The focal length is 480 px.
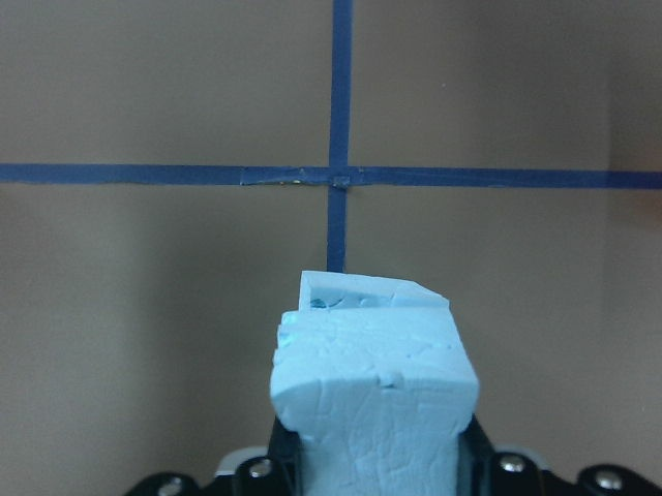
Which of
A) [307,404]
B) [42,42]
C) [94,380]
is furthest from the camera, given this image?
[94,380]

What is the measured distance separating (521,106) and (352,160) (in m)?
0.10

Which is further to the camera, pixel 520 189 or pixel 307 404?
pixel 520 189

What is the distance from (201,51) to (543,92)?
180 mm

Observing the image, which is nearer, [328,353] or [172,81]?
[328,353]

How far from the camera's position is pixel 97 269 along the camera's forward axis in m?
0.25

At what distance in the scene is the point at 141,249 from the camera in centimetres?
25.3

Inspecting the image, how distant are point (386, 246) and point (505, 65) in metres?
0.12

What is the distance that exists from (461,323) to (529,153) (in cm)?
10.1

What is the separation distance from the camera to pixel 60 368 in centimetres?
25.8

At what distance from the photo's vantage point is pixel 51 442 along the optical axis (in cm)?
26.3

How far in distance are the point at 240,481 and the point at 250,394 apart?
16.7 cm

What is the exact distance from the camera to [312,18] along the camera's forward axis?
24.4 cm

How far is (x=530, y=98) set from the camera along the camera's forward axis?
259 mm

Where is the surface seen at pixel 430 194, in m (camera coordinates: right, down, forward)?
(0.049, -0.029, 0.261)

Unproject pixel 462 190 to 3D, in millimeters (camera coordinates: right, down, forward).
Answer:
(67, -31, 263)

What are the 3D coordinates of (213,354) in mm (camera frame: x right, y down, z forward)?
(-69, 59, 264)

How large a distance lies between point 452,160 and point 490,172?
0.88 inches

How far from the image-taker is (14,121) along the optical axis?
0.782ft

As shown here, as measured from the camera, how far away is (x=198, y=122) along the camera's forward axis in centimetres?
24.6

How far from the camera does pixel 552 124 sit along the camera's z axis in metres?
0.26

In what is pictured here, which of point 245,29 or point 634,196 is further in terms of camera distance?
point 634,196

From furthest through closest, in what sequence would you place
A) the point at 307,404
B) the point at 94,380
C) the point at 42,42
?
1. the point at 94,380
2. the point at 42,42
3. the point at 307,404
